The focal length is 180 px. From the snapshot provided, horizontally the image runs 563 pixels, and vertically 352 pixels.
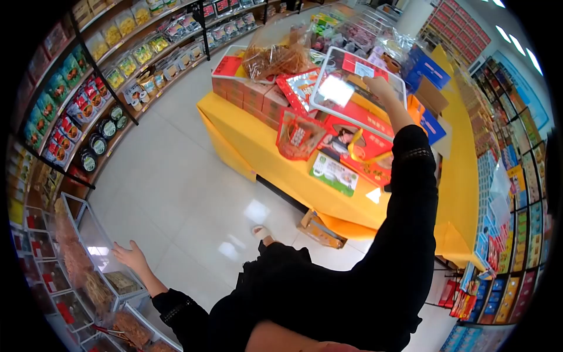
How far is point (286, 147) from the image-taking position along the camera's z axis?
2.345 ft

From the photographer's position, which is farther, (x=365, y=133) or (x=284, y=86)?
(x=284, y=86)

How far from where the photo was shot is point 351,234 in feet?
3.44

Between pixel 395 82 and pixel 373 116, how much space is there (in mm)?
567

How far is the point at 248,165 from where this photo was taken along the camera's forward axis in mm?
1150

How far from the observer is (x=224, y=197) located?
4.535ft

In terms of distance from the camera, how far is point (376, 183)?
0.76 metres

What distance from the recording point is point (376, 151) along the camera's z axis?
0.62m

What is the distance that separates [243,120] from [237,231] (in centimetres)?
84.2

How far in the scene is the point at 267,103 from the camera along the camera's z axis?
0.70 m

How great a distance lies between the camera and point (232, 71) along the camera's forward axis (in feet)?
2.18

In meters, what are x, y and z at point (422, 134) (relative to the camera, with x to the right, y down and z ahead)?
(0.285, -0.078, 0.284)

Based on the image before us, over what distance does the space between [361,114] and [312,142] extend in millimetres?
211

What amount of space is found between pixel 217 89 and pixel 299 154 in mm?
520

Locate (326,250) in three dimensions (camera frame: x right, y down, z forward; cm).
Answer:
(28.4, 51.0, 109.1)

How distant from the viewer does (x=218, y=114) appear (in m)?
0.81

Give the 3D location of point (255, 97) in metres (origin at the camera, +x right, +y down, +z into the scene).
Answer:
(-0.116, -0.313, 0.699)

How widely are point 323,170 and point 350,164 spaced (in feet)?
0.42

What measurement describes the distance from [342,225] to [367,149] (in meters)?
0.60
